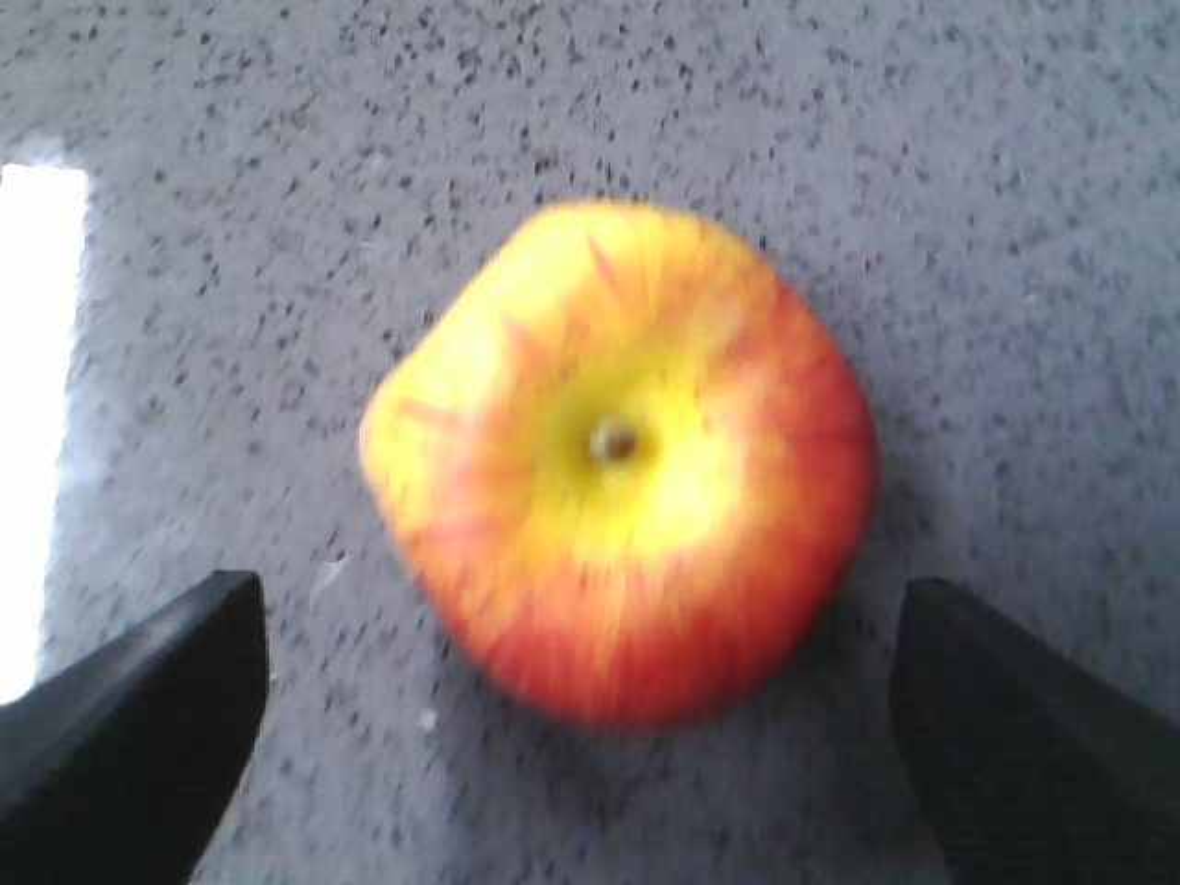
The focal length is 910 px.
Give me the width of the apple, please. I need it in millimetres.
Answer:
67
I'd like the distance from the camera to the apple. I need it in millimetres.
Answer:
124
